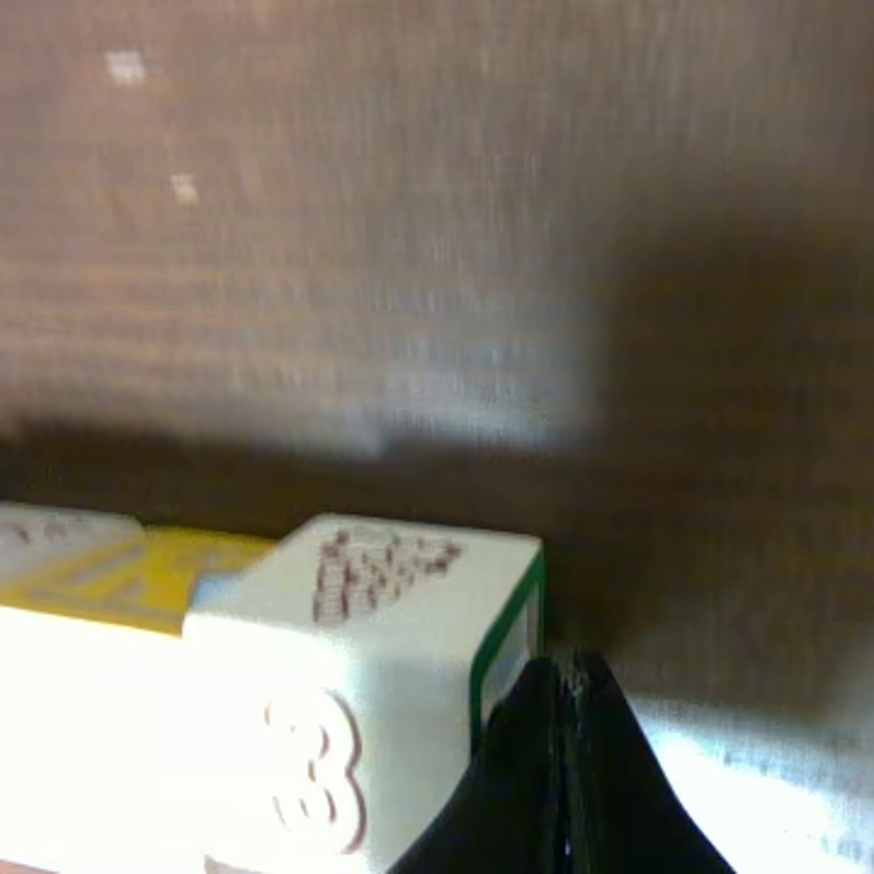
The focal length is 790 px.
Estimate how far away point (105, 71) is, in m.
0.105
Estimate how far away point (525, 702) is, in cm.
7.8
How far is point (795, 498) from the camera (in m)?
0.093
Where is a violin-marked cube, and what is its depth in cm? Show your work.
Position in the image: (362, 647)
Endpoints: (200, 693), (503, 693)
Size in the image = 503 − 200 = 303 px
True size ≈ 3.2 cm
Distance = focal length × true size / size in the image = 790 × 3.2 / 303 = 8.3 cm
